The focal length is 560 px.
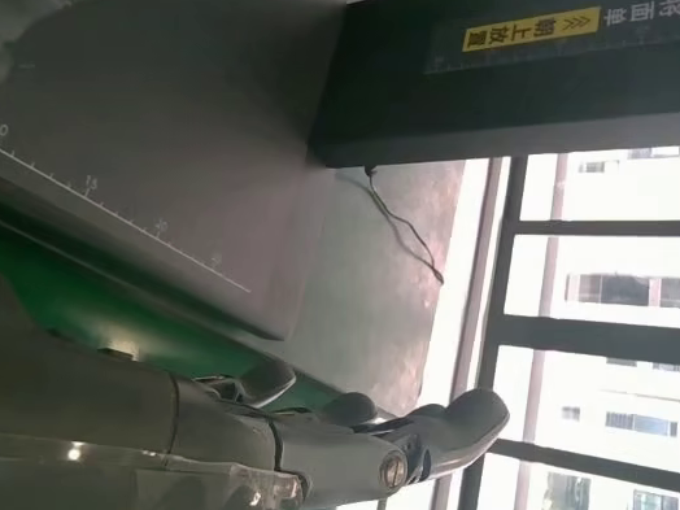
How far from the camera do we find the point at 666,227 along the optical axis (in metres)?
3.052

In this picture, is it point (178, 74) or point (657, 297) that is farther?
point (657, 297)

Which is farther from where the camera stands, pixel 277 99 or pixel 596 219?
pixel 596 219

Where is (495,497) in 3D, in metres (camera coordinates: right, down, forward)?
(0.820, 1.282, 2.892)

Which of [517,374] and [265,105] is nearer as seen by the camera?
[265,105]

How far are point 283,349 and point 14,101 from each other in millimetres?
286

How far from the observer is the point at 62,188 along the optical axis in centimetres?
27.7

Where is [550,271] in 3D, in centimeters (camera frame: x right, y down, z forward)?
(124.0, 9.9, 324.2)

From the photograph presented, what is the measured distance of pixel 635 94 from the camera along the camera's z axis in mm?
324

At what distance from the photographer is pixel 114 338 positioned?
1.206ft

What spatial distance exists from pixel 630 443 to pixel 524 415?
52.5 cm

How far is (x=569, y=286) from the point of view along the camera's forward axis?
3163 mm

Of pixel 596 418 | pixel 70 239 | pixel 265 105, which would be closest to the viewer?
pixel 70 239

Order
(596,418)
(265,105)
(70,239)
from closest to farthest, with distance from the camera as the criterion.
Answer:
(70,239) → (265,105) → (596,418)

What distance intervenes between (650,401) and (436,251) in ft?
8.454

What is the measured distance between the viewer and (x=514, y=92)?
1.222 ft

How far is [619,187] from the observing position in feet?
10.748

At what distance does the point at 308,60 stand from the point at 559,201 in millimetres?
3271

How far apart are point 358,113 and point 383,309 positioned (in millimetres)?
264

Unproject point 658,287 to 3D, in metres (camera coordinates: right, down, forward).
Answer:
(1.721, 0.175, 2.951)

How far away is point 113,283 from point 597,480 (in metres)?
2.993

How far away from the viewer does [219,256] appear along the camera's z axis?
1.204 ft

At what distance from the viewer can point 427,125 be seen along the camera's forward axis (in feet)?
1.315
